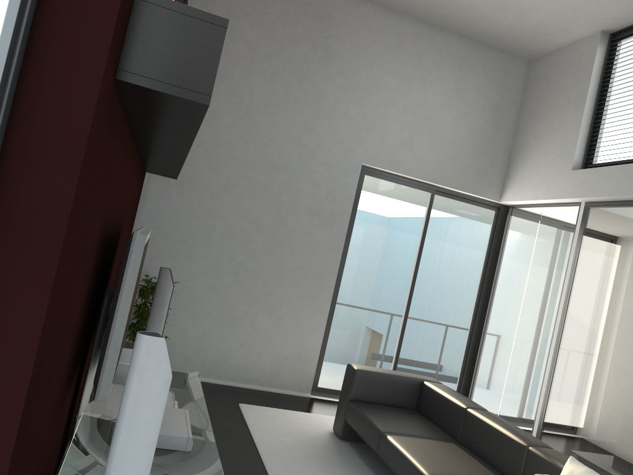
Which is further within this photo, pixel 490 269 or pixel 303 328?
pixel 490 269

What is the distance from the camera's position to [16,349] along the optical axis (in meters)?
1.47

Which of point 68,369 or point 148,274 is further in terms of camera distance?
point 148,274

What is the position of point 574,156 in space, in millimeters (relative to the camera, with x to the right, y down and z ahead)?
(2665, -839, 5660)

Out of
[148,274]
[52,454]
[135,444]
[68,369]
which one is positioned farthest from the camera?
[148,274]

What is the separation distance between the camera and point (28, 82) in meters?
1.46

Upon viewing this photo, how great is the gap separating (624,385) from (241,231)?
3.87 meters

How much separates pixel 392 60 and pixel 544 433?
4.29m

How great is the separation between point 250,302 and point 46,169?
179 inches

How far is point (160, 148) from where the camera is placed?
3207 millimetres

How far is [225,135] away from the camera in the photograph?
19.0 ft

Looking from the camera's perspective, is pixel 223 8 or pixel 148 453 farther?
pixel 223 8

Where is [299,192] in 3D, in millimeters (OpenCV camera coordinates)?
(-187, -501, 6042)

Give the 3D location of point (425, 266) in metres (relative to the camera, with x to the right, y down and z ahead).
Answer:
(1.32, 0.35, 6.63)

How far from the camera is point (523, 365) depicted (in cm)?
592

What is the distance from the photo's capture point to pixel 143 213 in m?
5.60

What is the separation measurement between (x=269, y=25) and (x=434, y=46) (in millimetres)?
1960

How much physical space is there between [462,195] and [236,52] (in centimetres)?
314

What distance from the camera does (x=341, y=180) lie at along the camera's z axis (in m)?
6.17

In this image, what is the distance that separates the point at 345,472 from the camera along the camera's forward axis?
13.6ft

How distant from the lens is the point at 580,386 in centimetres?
512

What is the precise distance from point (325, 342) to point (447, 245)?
1912 millimetres

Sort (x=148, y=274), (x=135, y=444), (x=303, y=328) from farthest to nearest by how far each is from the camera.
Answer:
(x=303, y=328) → (x=148, y=274) → (x=135, y=444)
